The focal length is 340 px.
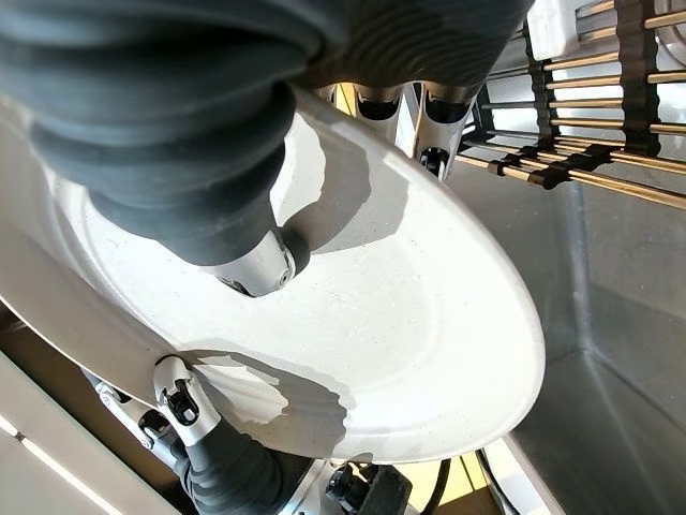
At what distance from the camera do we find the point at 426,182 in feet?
0.243

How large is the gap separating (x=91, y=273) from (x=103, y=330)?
0.118 ft

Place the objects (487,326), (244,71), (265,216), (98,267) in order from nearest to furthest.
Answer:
(244,71), (265,216), (487,326), (98,267)

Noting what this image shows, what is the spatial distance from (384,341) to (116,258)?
0.129 metres

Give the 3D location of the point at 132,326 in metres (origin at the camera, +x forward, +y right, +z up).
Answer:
(0.185, -0.106, -0.030)

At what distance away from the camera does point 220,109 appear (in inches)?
1.81

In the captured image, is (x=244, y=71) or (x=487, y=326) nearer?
(x=244, y=71)

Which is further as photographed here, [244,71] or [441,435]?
[441,435]

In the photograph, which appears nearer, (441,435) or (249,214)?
(249,214)

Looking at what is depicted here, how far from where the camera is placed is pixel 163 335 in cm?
18.9

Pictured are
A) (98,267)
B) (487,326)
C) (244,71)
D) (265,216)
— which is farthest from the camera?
(98,267)

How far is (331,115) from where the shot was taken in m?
0.069

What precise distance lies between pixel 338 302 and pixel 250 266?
68 mm

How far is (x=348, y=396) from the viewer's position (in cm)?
19.0

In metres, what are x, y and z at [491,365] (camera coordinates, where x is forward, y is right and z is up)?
(0.125, 0.060, -0.034)

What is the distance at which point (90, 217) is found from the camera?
0.142m

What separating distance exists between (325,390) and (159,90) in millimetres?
177

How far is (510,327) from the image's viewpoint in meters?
0.100

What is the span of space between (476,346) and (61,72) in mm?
132

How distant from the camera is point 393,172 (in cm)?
7.7

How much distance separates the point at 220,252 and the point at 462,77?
0.206 ft

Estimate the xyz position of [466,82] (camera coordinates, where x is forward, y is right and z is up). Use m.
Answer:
(0.074, 0.031, 0.042)

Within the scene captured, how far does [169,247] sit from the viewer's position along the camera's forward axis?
65 millimetres
